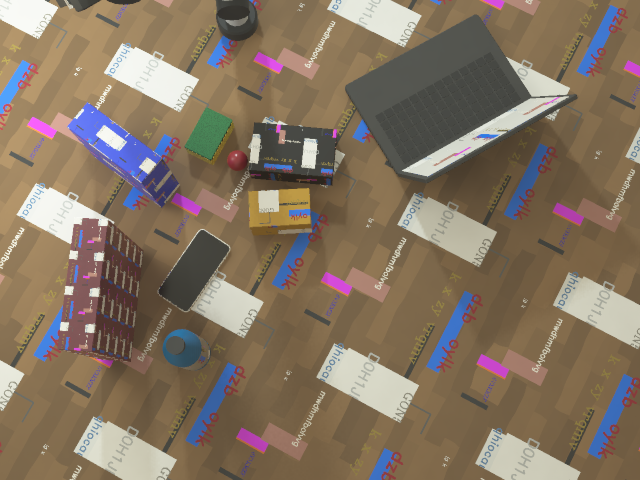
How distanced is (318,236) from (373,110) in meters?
0.27

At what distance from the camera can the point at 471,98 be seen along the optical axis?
1.72 meters

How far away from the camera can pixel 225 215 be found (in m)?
1.69

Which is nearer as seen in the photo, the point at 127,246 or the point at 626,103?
the point at 127,246

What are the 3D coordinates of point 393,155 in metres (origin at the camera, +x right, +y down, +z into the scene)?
(0.141, -0.163, 1.699)

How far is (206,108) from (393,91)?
0.36m

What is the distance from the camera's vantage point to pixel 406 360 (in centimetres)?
163.5

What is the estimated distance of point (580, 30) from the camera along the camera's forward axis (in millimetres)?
1757

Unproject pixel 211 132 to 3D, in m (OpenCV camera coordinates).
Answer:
(-0.207, -0.205, 1.683)

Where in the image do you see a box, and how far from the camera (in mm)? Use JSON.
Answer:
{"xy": [100, 292], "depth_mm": 1396}

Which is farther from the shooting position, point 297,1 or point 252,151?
point 297,1

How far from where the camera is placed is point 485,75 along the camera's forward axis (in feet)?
5.67

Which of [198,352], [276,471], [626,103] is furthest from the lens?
[626,103]

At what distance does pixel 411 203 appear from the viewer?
1.69 meters

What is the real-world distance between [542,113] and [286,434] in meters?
0.73

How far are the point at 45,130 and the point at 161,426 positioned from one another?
0.62m

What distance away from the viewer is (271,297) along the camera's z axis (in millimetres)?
1660

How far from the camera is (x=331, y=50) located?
1754mm
